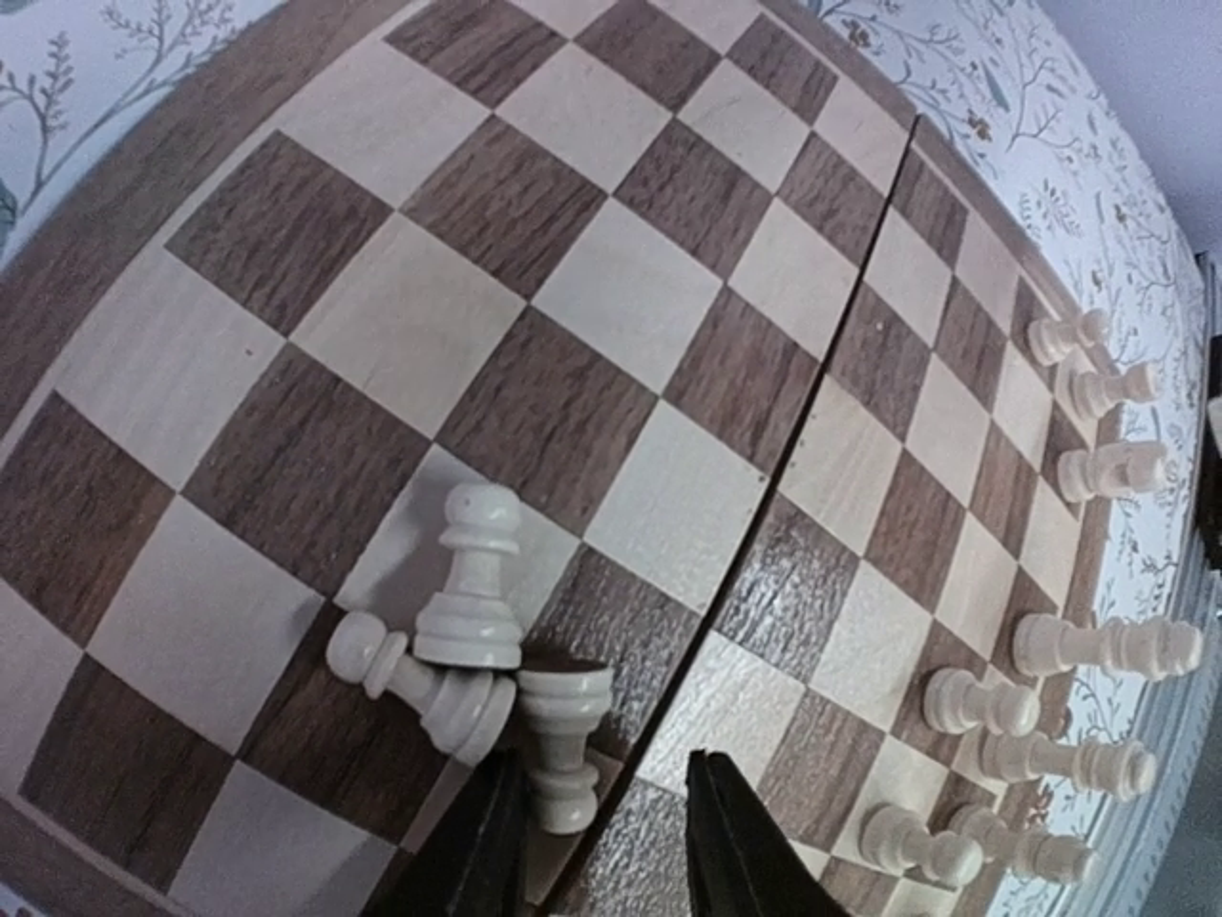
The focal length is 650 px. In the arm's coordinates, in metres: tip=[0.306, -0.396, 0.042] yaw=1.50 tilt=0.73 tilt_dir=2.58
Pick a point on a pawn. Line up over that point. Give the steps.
Pawn: at (464, 707)
Going straight down, the gripper lands at: (601, 774)
Error right in the image ~ -0.022 m
Error up in the image ~ 0.014 m
Image right, in the arm's axes = (cos(yaw), sin(yaw)) = (cos(1.50), sin(1.50)) = (0.071, 0.997)
Image up, in the arm's axes = (-sin(yaw), cos(yaw)) = (-0.997, 0.071)
Move = error right * image right + error up * image up = -0.022 * (0.071, 0.997) + 0.014 * (-0.997, 0.071) = (-0.016, -0.021) m
Goal = tip + move = (0.306, -0.396) + (-0.016, -0.021) = (0.290, -0.417) m
Distance to move = sqrt((-0.016)**2 + (-0.021)**2) = 0.026 m
Lined up before moving (within 0.02 m)? 0.026 >= 0.02, so no
